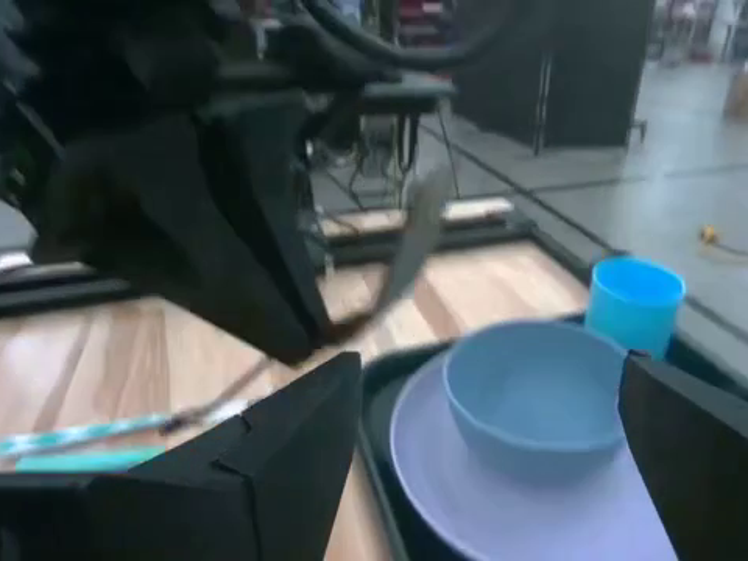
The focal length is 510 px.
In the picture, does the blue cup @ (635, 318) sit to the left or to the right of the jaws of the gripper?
right
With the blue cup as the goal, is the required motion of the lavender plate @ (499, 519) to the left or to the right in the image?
right
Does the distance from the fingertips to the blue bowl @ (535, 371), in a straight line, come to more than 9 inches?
yes
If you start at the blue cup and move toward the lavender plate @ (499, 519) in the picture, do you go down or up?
down
